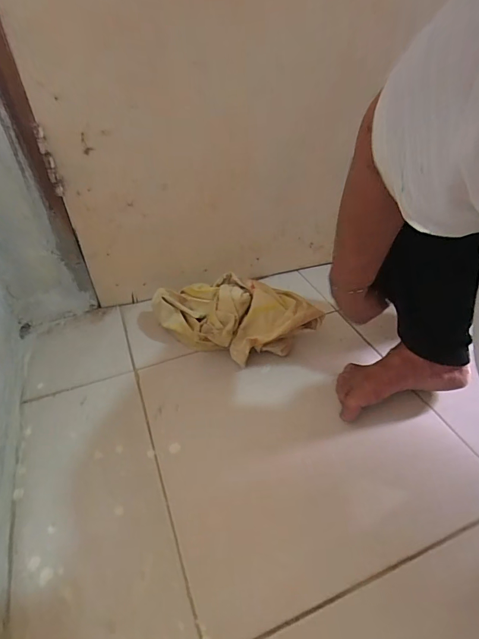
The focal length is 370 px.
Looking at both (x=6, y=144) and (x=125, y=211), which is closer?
(x=6, y=144)

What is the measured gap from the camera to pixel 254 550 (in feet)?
1.411

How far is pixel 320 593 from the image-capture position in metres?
0.398

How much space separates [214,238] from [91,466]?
1.552 ft

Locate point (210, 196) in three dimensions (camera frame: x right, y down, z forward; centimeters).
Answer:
(-5.5, -23.1, 70.0)

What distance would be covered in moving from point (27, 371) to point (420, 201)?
25.81 inches

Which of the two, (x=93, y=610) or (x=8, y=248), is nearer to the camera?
(x=93, y=610)

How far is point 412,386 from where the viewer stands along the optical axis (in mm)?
554

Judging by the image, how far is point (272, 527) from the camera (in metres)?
0.450

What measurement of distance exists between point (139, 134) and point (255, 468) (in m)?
0.537

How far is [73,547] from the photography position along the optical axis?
1.415 ft

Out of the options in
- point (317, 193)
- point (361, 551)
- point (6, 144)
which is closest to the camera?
point (361, 551)

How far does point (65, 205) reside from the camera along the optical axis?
0.636m

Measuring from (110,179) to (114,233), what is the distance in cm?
9.7

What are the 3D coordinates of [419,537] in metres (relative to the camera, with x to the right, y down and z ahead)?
(0.210, 0.254, 0.438)

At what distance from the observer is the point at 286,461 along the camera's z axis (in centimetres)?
51.6

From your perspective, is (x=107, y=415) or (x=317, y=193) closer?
(x=107, y=415)

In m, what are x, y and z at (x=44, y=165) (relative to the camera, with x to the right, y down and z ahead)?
(-0.308, -0.243, 0.588)

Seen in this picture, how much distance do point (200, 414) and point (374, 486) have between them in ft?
0.855

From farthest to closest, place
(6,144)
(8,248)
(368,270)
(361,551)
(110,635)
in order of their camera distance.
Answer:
(8,248) → (6,144) → (368,270) → (361,551) → (110,635)

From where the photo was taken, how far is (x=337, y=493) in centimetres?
48.6

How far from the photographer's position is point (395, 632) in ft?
1.214

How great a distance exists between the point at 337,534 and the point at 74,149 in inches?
26.17
